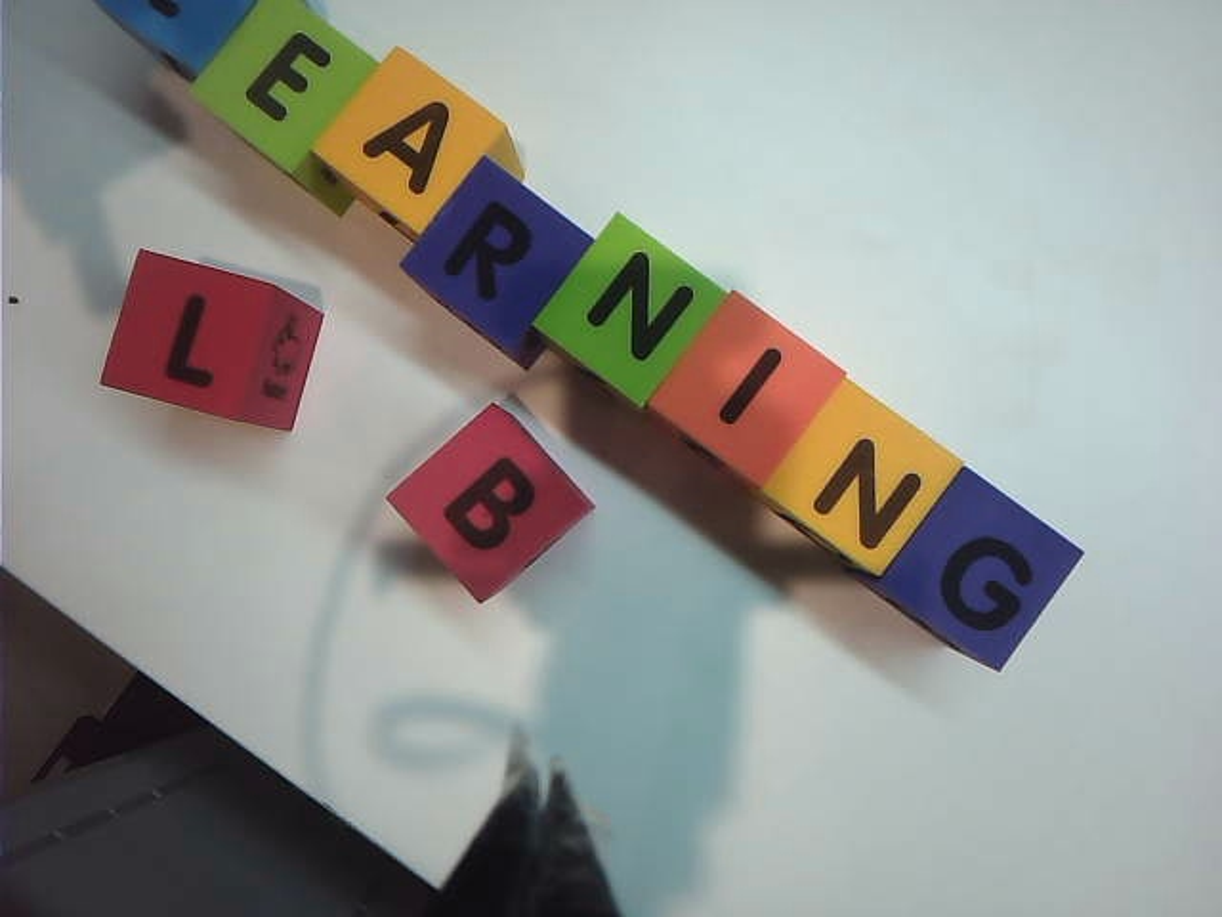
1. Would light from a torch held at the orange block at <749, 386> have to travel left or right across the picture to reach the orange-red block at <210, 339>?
left
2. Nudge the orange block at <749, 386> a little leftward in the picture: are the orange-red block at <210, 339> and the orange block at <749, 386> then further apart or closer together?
closer together
